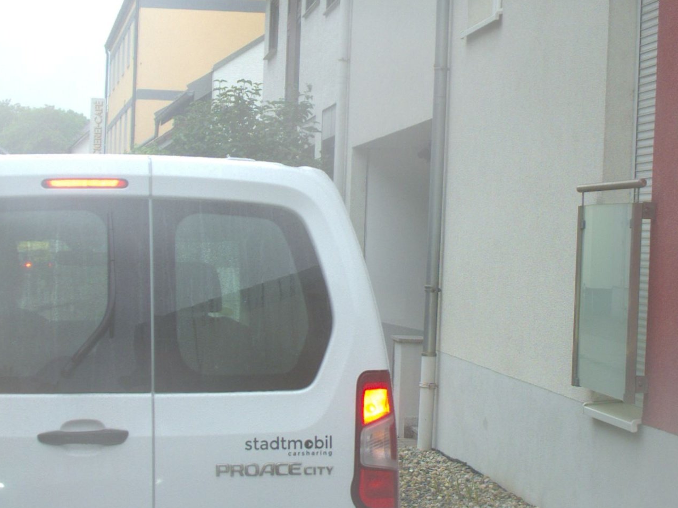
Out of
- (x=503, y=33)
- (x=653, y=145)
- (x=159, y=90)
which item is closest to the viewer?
(x=653, y=145)

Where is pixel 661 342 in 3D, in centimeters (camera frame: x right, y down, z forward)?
(150, 41, 854)

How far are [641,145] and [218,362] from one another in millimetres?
4904

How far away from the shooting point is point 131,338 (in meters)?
4.94

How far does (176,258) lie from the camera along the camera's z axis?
16.5 ft

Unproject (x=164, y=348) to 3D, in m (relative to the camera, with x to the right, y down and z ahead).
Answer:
(-0.48, 0.26, 4.96)

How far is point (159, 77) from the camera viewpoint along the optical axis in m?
54.1

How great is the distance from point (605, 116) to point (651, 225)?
1.57m

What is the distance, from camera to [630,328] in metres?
9.04

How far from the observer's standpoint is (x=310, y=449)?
5.02 meters

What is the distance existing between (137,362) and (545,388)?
6.21m

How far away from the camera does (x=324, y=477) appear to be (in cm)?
500

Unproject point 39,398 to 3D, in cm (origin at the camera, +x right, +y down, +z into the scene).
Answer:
(-82, 39, 496)

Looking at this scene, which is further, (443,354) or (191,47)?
(191,47)

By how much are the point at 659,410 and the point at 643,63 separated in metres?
1.88

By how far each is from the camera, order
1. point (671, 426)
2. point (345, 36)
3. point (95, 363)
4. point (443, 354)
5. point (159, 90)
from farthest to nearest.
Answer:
point (159, 90) → point (345, 36) → point (443, 354) → point (671, 426) → point (95, 363)

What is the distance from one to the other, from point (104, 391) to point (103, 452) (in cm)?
17

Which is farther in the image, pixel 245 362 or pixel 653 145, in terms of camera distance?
pixel 653 145

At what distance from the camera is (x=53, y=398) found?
4.99 m

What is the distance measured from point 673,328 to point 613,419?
2.92ft

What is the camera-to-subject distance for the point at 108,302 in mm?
4959

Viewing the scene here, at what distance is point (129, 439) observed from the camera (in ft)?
16.2
